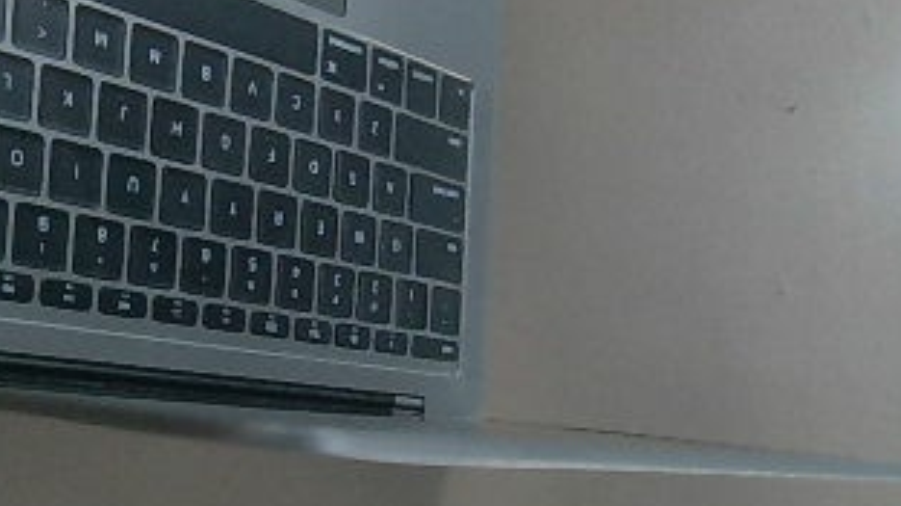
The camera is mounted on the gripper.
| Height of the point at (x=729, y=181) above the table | 0.0 centimetres. |
